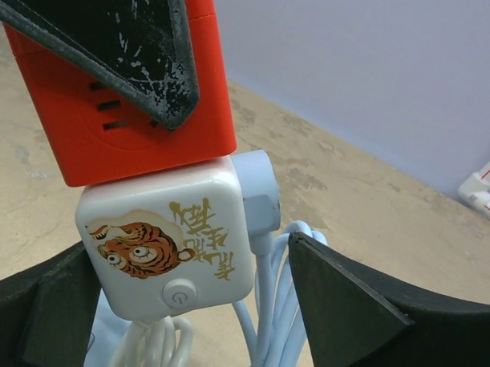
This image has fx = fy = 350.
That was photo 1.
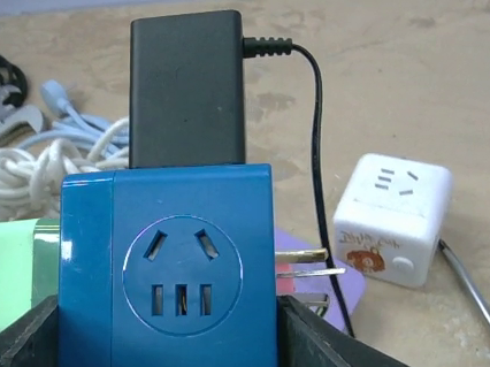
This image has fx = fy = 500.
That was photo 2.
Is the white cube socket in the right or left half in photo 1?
left
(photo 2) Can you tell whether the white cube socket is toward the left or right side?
right
